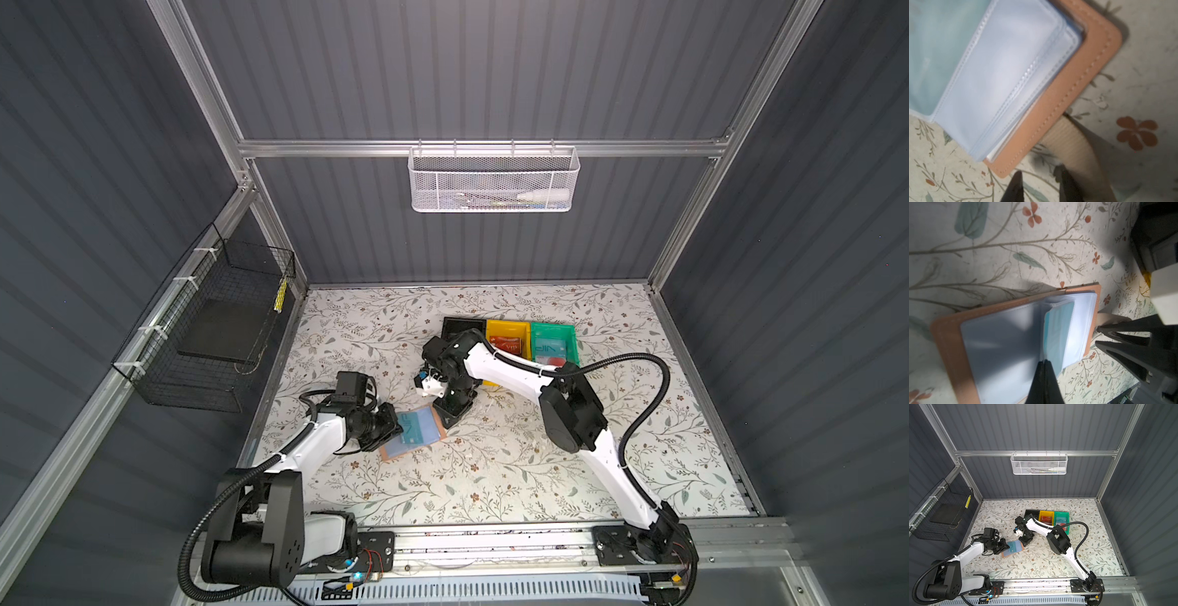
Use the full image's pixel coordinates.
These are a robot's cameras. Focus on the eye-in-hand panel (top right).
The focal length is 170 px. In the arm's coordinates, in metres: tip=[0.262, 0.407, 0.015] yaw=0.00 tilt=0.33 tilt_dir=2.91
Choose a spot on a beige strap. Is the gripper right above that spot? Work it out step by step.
Beige strap: at (1069, 143)
Going straight down, the gripper lands at: (1048, 174)
Offset right in the image ≈ 0.011 m
Offset up in the image ≈ 0.028 m
Image right, in the arm's axes = (cos(yaw), sin(yaw)) = (cos(0.00), sin(0.00)) = (1.000, 0.000)
Image up, in the arm's axes = (-sin(yaw), cos(yaw)) = (0.000, 1.000)
Move = offset right × image right + offset up × image up = 0.011 × (1.000, 0.000) + 0.028 × (0.000, 1.000) = (0.011, 0.028) m
Target = tip + move = (0.262, 0.407) + (0.011, 0.028) = (0.273, 0.435) m
Length of the move = √(0.011² + 0.028²) = 0.030 m
Lined up (within 0.02 m)? 0.030 ≥ 0.02, so no
